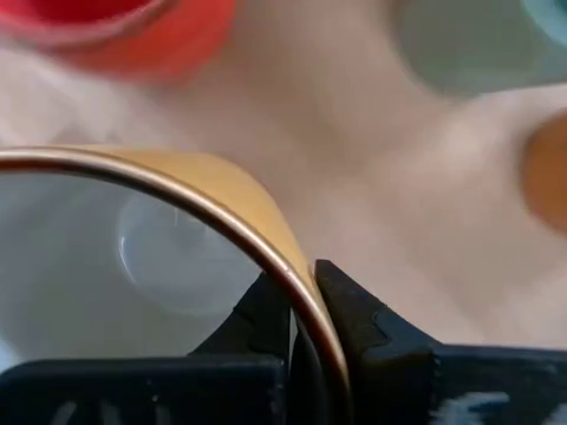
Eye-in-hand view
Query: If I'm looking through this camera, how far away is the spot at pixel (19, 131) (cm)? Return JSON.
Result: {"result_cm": 22.7}
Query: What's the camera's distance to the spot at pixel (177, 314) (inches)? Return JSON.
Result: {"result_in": 6.2}
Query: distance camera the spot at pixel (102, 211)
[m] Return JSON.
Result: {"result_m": 0.140}
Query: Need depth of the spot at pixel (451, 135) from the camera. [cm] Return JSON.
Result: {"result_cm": 20.3}
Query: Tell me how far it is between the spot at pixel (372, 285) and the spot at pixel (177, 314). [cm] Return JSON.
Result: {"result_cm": 10.7}
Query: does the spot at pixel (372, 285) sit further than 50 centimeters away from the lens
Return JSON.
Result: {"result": false}
